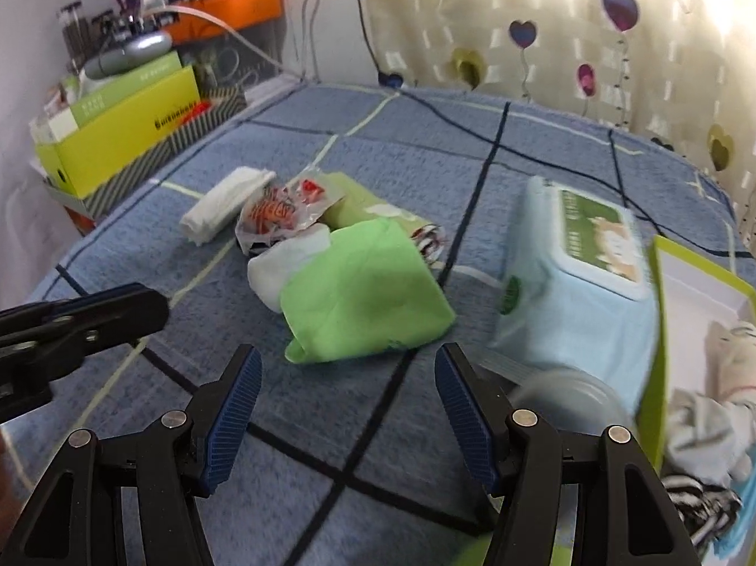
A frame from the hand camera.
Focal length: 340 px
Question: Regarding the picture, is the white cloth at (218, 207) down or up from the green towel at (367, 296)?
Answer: up

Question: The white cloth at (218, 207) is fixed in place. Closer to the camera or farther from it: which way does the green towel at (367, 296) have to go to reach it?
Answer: farther

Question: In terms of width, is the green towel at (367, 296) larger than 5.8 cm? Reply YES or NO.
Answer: YES

